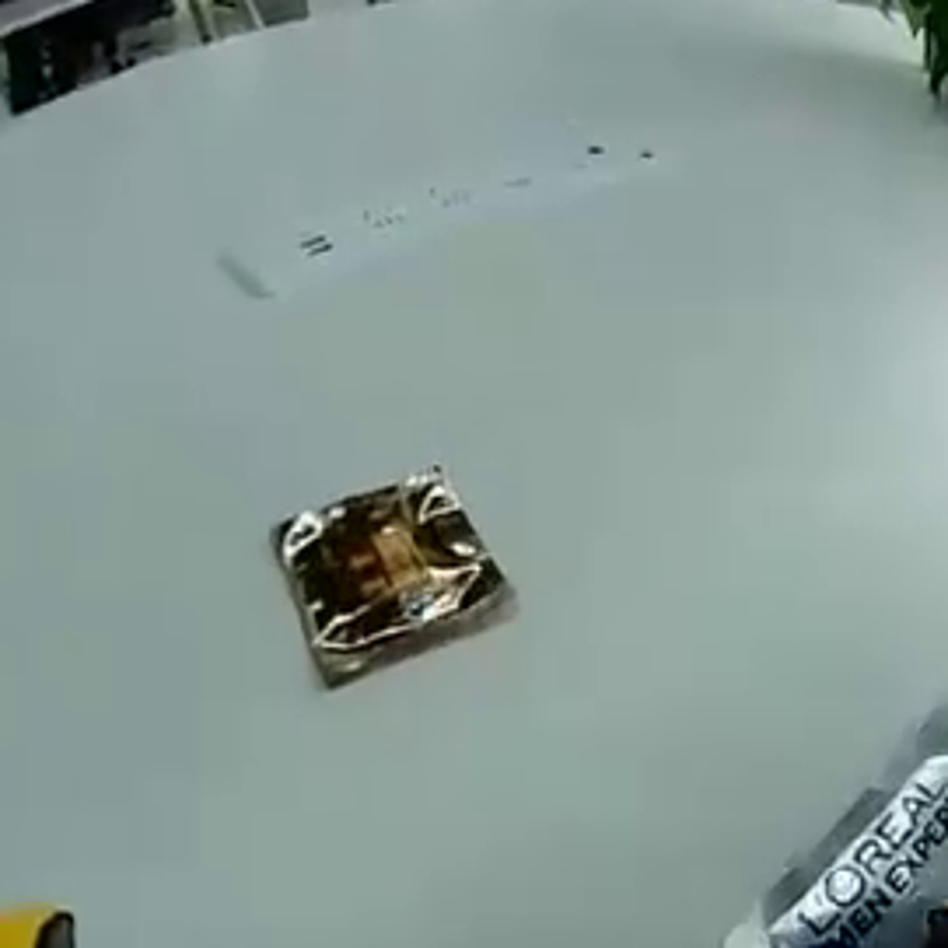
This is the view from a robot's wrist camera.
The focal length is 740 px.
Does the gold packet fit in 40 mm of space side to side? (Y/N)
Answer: N
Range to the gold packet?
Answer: 233 mm
